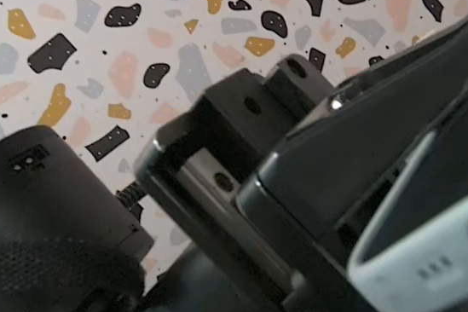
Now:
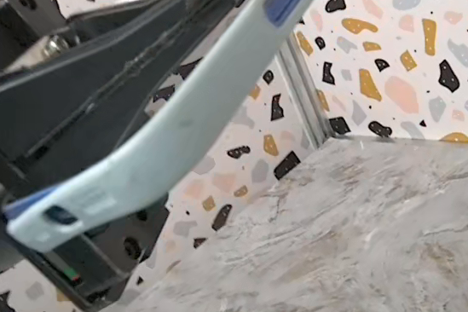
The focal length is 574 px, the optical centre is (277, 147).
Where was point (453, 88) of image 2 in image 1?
out of view
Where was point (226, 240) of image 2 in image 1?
hidden
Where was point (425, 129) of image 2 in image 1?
out of view
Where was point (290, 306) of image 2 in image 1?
out of view
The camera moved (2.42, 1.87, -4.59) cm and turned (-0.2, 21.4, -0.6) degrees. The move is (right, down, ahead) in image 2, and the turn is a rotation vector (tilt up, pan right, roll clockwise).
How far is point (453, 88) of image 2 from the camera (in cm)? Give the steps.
Match in image 1: out of view, so can't triangulate
Depth by eye ≈ 77.1 cm
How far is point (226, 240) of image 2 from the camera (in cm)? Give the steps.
Match in image 1: hidden, so can't triangulate
Depth by eye ≈ 81.3 cm
